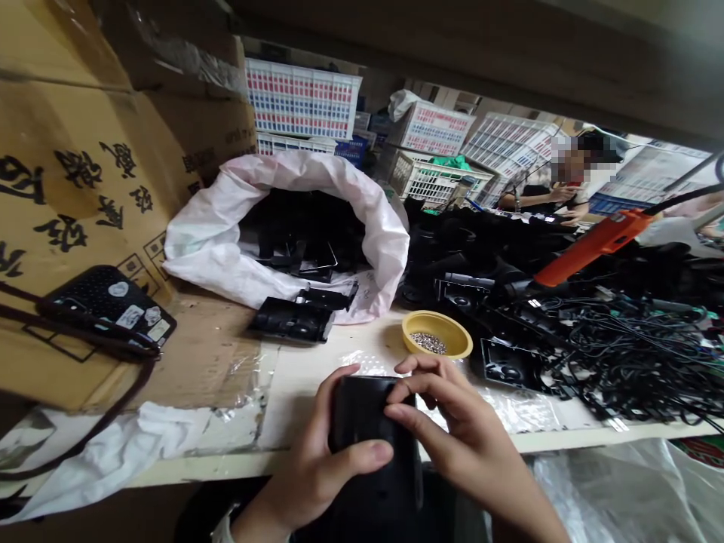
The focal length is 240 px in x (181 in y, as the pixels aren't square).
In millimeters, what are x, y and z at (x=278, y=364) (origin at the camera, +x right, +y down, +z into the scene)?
(-113, 168, 322)

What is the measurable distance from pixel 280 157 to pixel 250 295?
27.0 cm

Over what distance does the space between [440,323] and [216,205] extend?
412 mm

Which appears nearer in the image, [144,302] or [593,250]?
[144,302]

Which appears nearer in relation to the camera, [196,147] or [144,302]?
[144,302]

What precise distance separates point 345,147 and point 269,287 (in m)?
3.220

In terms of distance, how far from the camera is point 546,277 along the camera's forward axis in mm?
383

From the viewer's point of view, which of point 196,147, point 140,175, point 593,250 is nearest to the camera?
point 140,175

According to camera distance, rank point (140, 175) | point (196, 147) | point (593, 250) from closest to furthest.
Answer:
1. point (140, 175)
2. point (593, 250)
3. point (196, 147)

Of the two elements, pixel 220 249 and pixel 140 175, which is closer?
pixel 140 175

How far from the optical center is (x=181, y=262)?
33.4 centimetres

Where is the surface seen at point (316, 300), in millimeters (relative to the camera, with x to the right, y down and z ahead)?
(-83, 70, 432)

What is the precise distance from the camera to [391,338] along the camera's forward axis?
401mm

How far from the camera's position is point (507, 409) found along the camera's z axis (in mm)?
337

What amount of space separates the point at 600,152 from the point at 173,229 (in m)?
1.792

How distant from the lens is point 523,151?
1620mm

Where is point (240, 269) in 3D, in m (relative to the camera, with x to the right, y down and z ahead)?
(-0.186, -0.004, 0.358)

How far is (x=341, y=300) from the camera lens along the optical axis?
0.430 m

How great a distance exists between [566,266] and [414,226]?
35.3cm

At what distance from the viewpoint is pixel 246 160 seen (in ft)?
1.035

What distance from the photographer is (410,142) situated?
210.9cm

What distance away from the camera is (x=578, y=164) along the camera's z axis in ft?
3.832

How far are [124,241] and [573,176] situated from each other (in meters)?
1.673
